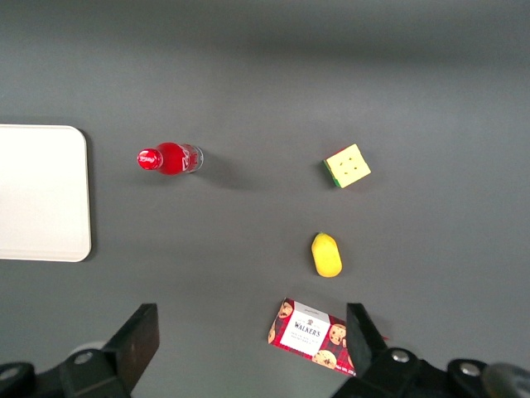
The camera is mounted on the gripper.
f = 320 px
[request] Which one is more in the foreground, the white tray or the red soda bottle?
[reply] The red soda bottle is the nearer one.
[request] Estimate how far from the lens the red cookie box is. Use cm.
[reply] It's roughly 58cm from the lens.
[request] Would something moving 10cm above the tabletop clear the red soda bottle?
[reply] No.
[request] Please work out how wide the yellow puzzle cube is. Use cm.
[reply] Around 6cm across.
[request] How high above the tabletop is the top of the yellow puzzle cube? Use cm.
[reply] Its top is 6cm up.
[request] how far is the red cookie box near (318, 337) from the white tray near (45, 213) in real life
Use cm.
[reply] 57cm or so.
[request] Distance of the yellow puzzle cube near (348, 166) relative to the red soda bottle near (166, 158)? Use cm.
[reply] My estimate is 29cm.
